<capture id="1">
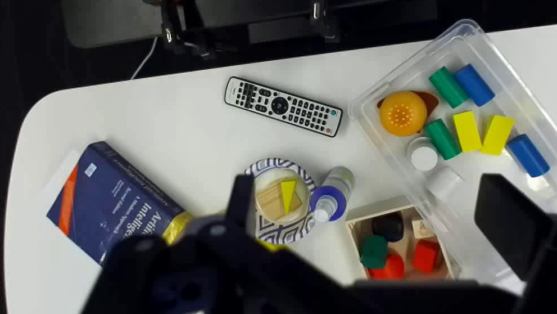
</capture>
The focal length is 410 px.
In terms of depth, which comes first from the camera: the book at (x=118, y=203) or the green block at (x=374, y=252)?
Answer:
the green block
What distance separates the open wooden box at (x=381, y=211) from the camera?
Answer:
25.5 inches
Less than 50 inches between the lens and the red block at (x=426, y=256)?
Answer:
yep
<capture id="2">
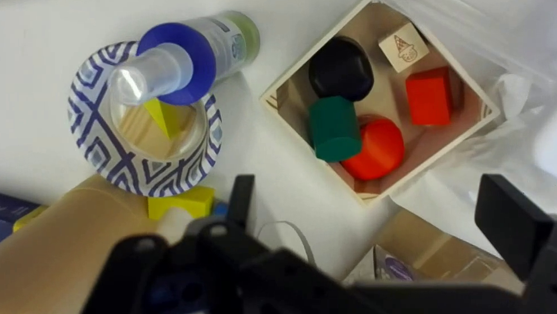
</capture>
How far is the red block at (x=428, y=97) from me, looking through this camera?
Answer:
13.5 inches
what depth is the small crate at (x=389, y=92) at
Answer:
14.4 inches
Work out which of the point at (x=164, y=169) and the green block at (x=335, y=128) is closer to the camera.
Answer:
the green block at (x=335, y=128)
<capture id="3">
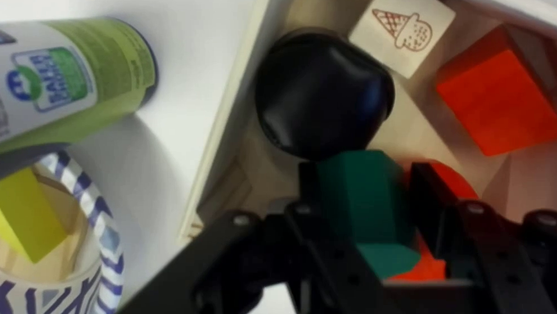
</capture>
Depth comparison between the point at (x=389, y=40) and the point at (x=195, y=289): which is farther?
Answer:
the point at (x=389, y=40)
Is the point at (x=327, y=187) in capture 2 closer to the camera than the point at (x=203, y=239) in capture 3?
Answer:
nope
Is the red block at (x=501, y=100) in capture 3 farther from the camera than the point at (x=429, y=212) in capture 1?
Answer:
nope
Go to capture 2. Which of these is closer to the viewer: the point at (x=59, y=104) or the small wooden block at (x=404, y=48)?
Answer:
the small wooden block at (x=404, y=48)
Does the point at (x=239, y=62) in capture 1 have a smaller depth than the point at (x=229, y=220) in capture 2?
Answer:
nope
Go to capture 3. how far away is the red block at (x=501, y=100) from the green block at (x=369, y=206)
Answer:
2.7 inches
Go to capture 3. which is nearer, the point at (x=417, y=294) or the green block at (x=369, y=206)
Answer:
the point at (x=417, y=294)
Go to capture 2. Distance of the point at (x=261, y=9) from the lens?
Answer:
14.1 inches
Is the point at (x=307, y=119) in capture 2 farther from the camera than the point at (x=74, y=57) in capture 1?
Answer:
nope
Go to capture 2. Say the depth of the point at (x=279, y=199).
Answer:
16.5 inches
